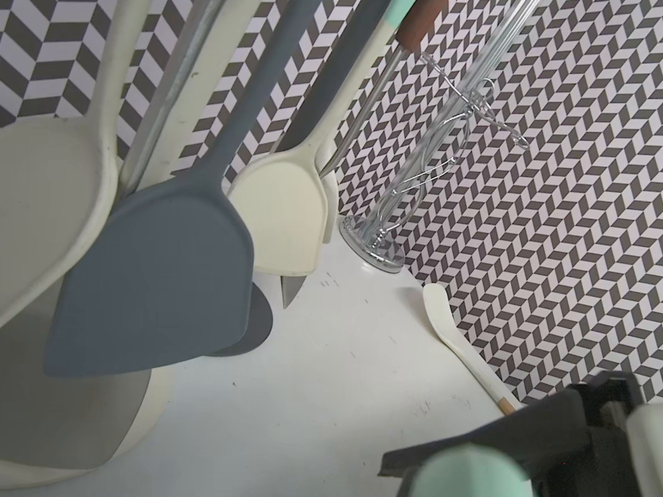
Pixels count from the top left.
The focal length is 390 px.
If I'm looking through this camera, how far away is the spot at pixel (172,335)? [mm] Around 242 millimetres.
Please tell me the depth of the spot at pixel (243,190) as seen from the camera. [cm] 32.4 centimetres, roughly.
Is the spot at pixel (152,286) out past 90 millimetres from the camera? yes
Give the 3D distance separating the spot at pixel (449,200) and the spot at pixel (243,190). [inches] Close to 24.1 inches.
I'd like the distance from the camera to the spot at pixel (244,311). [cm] 26.9 centimetres, roughly.
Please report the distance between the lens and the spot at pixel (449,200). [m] Depth: 0.836 metres.
